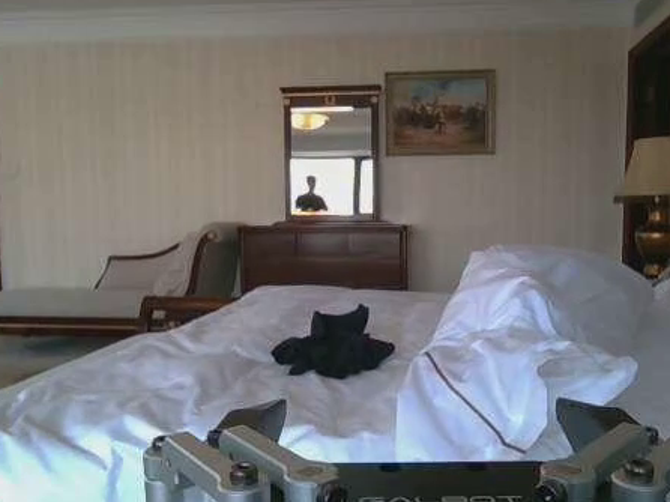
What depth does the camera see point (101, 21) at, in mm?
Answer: About 4663mm.
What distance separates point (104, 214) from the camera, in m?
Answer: Roughly 4.744m from the viewpoint.
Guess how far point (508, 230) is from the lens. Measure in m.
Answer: Looks like 4.255m.
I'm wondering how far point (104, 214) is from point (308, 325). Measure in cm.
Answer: Around 355.5cm.
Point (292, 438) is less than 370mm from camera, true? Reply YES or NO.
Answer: NO
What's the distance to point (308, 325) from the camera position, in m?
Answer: Close to 1.657m.
